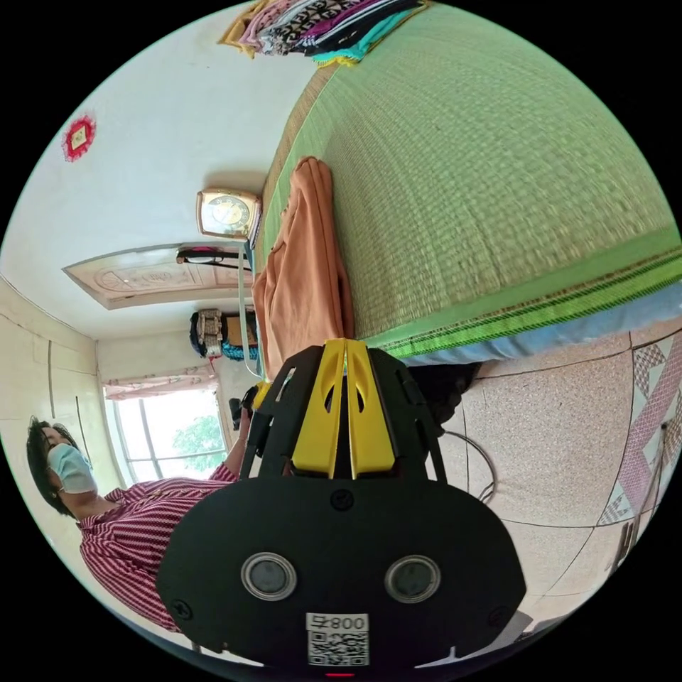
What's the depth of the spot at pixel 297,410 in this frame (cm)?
7.6 centimetres
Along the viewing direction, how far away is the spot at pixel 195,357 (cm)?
239.0 centimetres
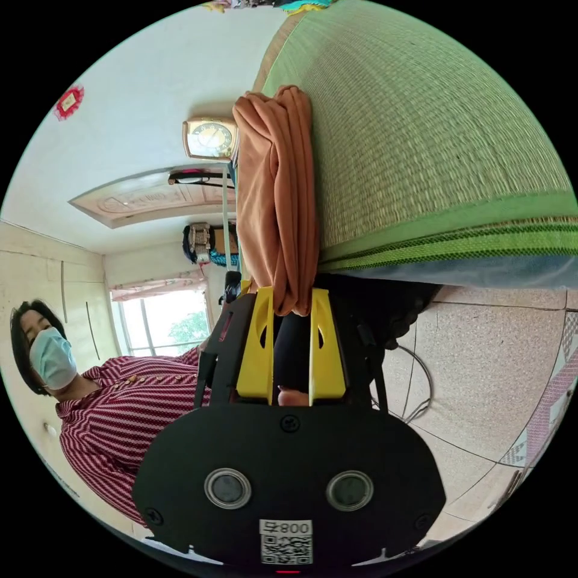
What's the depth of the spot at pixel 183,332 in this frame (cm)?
280.7 centimetres
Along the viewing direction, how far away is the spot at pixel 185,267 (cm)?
255.2 centimetres
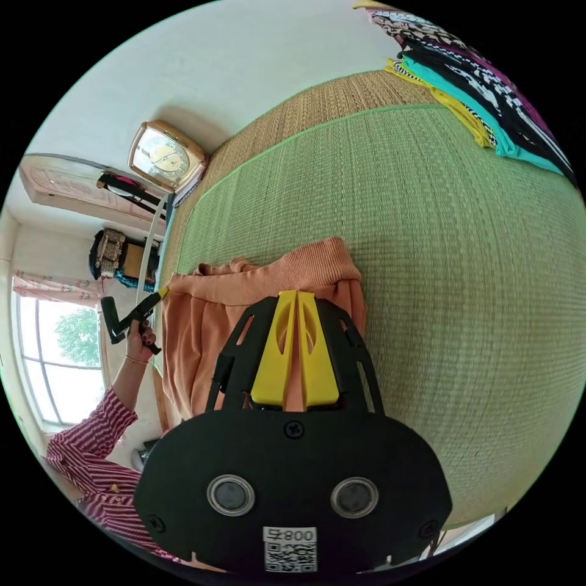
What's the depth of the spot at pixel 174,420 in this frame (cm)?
186.8 centimetres
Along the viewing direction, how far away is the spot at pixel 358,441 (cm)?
4.0 centimetres
